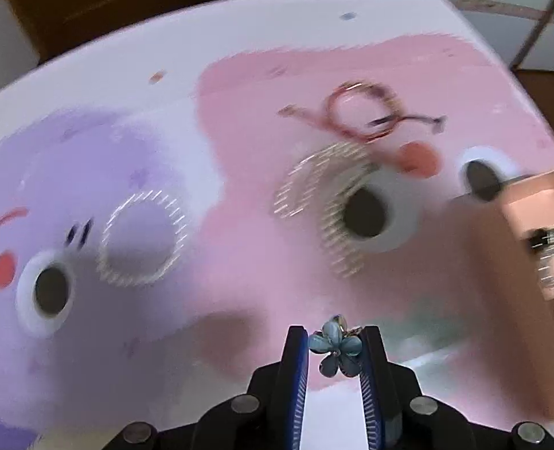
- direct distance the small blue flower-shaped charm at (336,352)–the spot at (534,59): 169.7 centimetres
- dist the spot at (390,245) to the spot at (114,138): 24.6 centimetres
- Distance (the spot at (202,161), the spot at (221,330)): 12.8 centimetres
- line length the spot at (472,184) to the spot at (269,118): 17.4 centimetres
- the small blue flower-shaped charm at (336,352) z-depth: 11.7 centimetres
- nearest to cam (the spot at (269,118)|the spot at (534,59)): the spot at (269,118)
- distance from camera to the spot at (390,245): 23.5 centimetres
